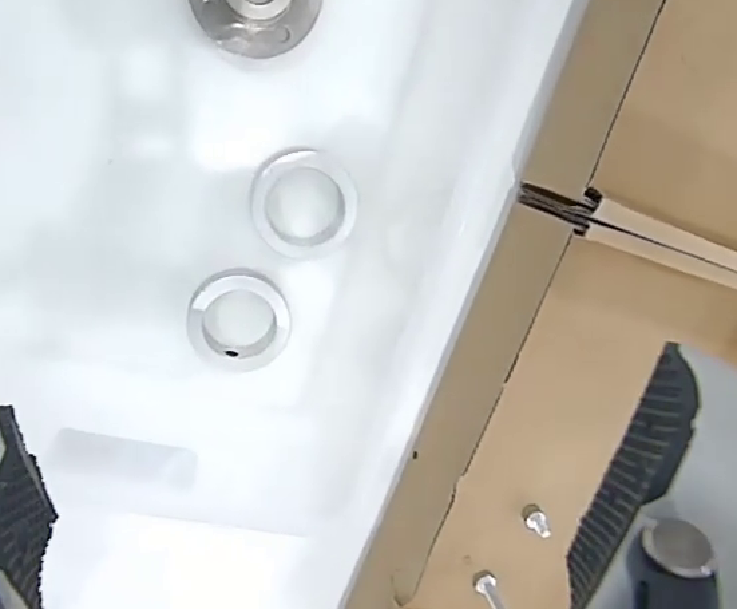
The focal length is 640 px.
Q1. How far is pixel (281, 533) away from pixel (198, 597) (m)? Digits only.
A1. 0.068

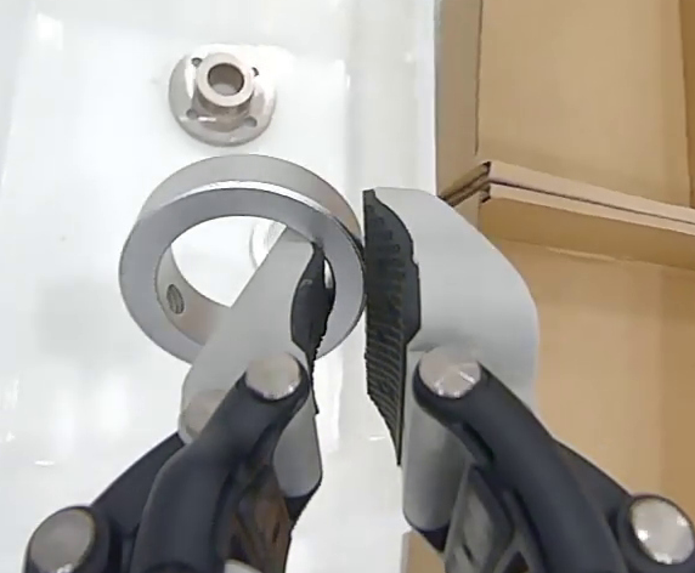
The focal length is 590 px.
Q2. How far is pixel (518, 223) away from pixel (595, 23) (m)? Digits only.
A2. 0.188

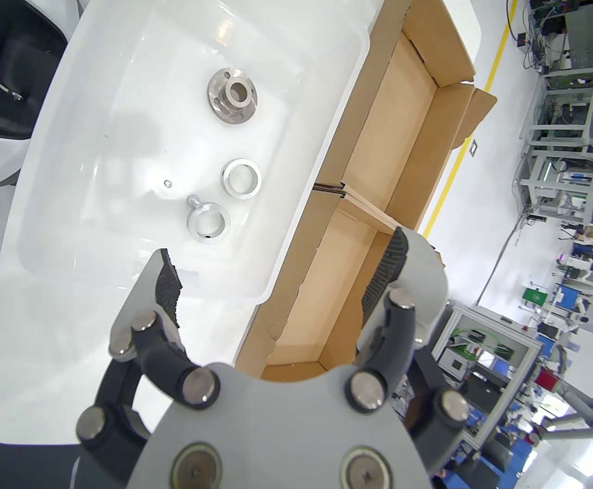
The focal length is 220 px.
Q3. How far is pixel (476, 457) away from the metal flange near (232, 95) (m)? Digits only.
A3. 3.105

